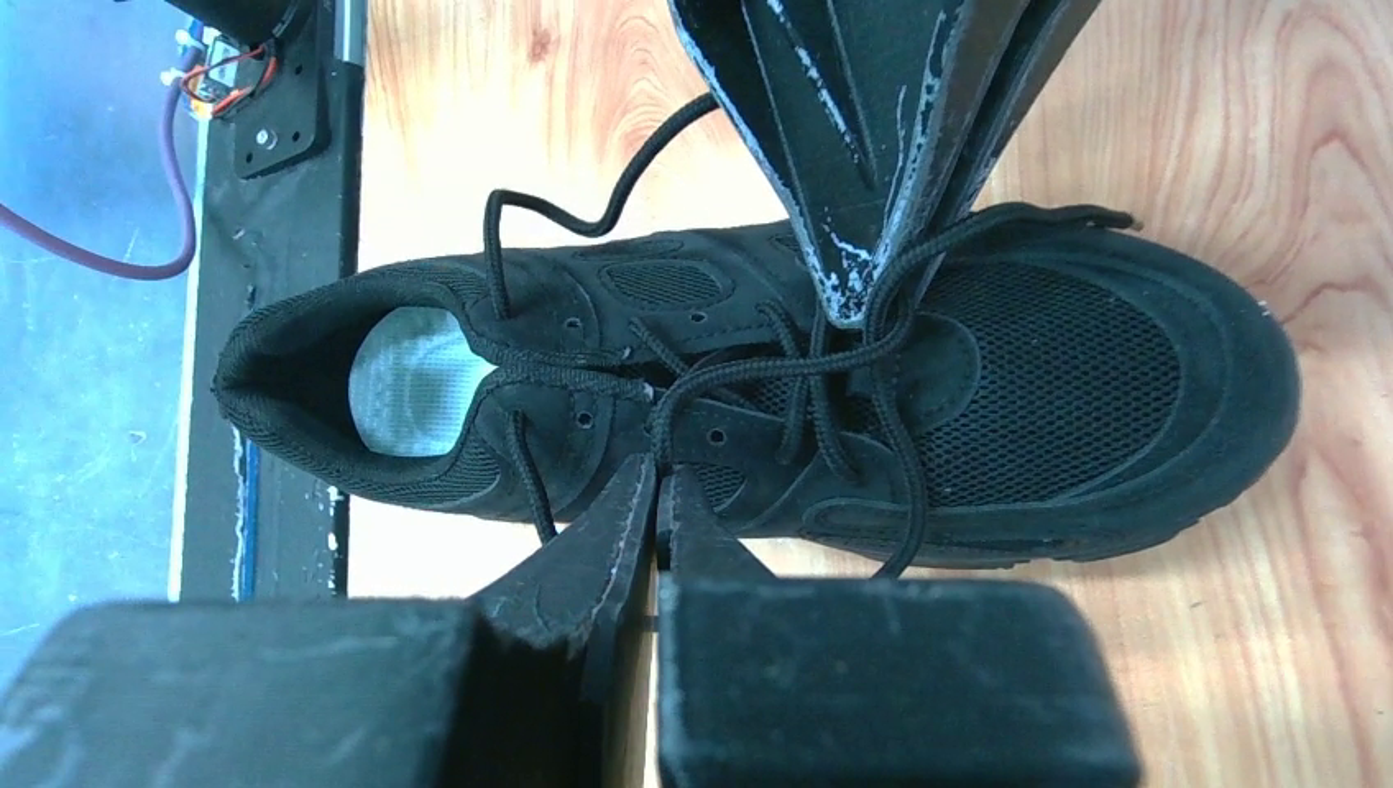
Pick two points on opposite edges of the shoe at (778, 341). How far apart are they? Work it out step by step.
Actual size ≈ 24.3 cm
Endpoints: (307, 292), (1296, 395)
Size in pixels = √((1296 − 307)² + (395 − 292)²) = 994 px
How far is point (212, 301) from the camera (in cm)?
39.8
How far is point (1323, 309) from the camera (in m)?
0.181
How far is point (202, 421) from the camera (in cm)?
38.7
